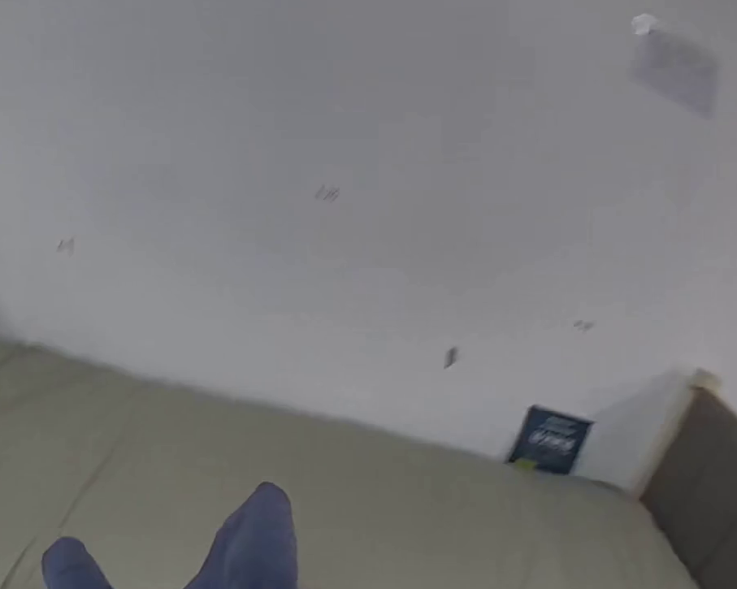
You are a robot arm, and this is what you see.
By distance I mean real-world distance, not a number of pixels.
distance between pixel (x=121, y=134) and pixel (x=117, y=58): 193 mm
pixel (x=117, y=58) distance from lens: 913 mm
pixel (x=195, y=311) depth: 1027 mm
